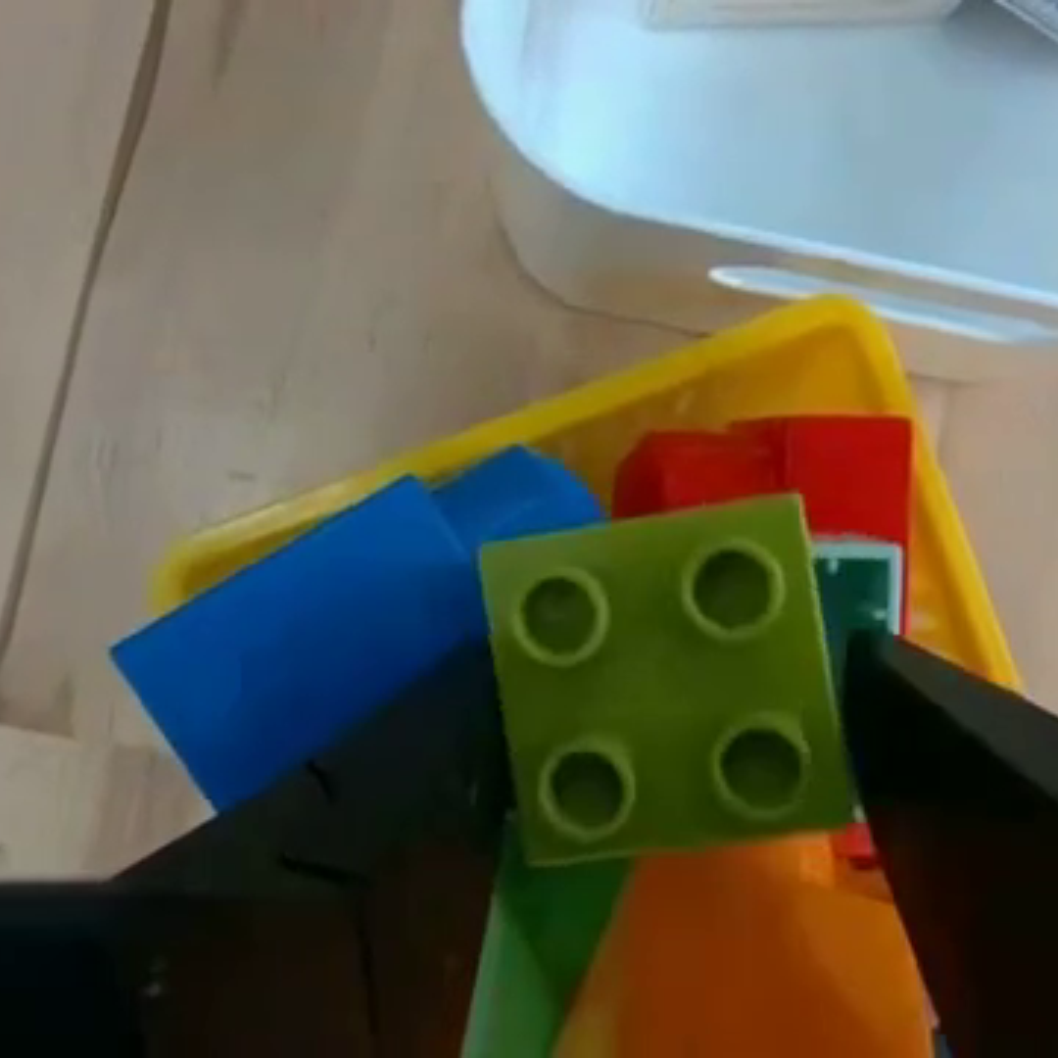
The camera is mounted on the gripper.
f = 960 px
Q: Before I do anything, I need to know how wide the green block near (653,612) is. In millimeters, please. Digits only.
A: 30
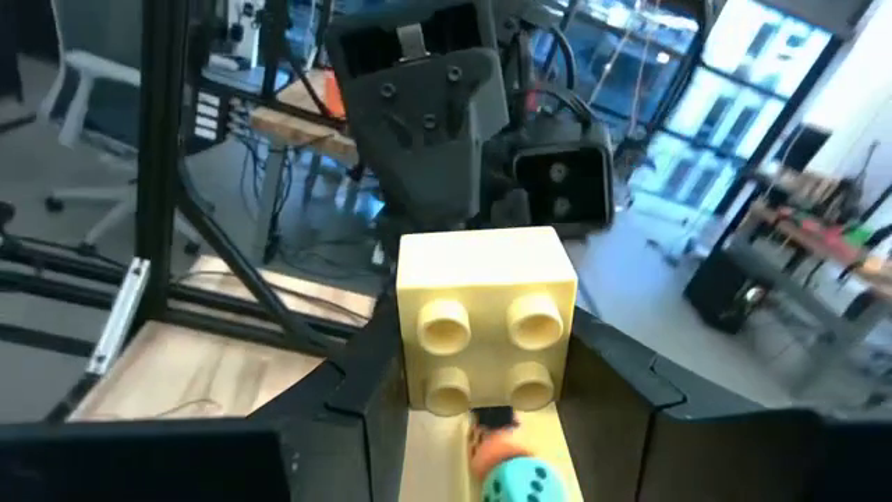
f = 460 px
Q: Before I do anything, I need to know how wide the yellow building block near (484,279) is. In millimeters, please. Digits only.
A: 32
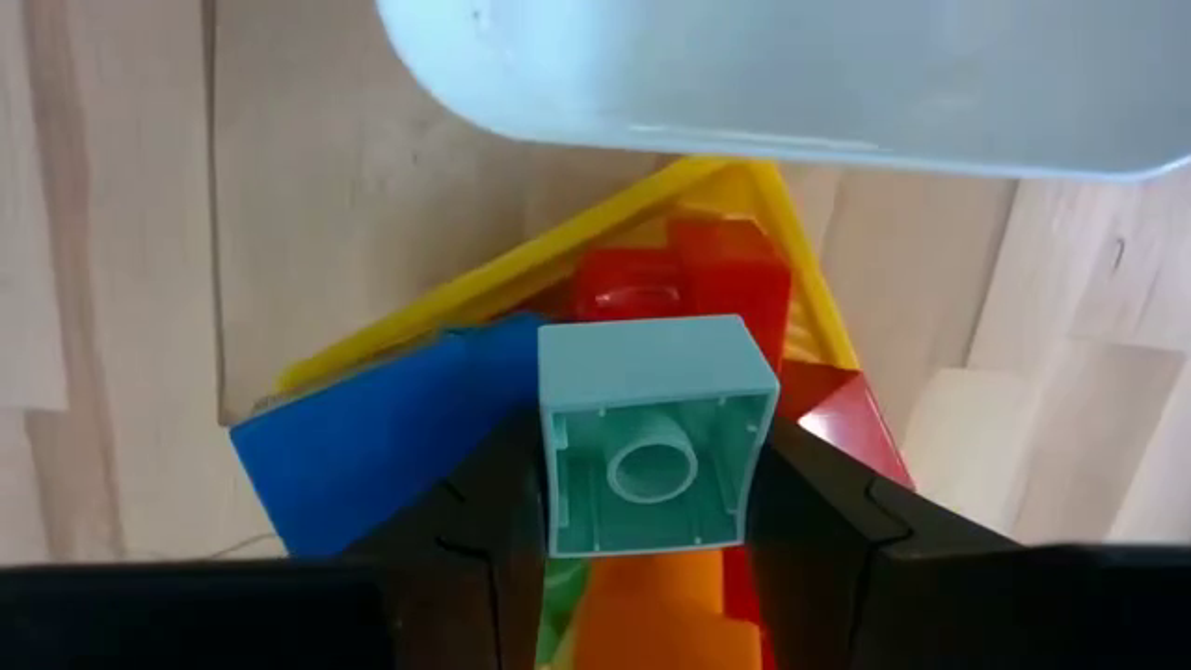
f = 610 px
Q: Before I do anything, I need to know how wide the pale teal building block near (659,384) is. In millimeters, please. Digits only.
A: 30
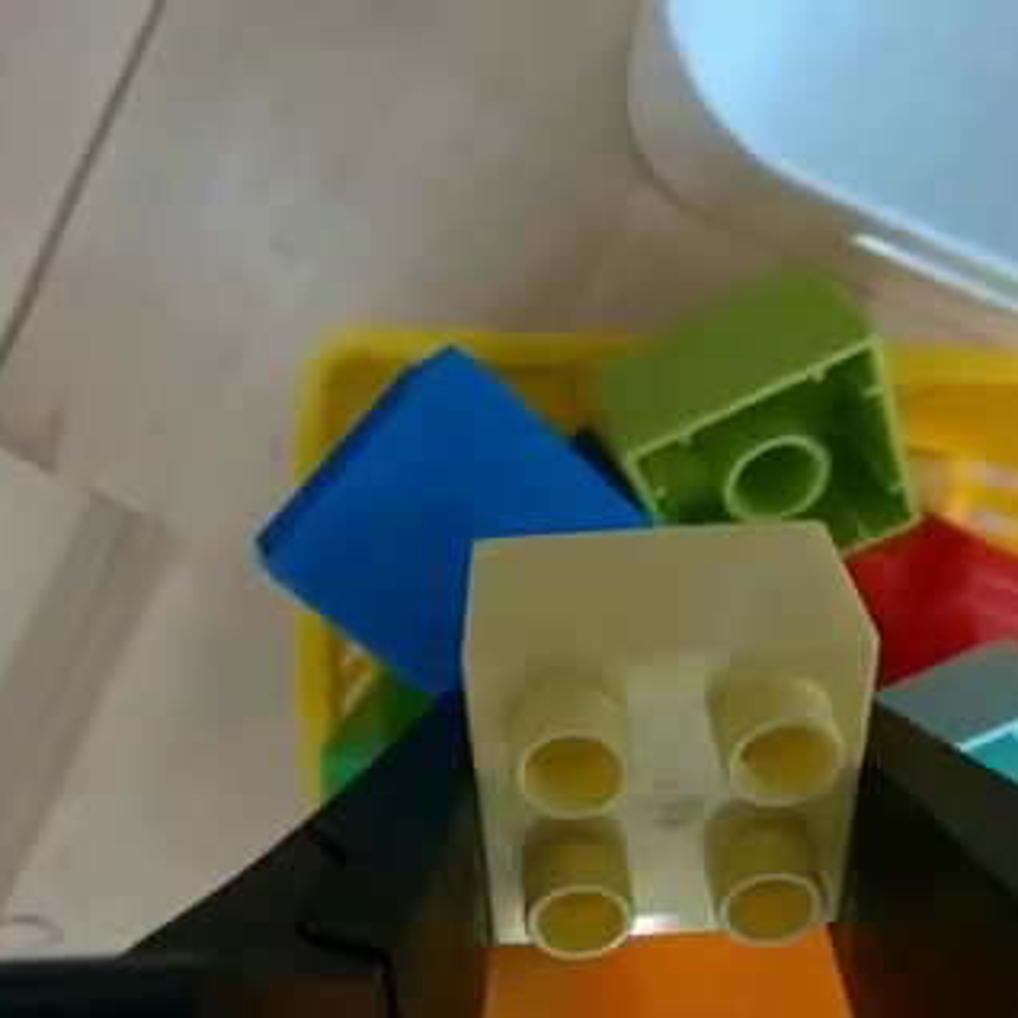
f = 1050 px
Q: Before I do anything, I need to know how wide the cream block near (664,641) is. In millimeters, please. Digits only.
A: 31
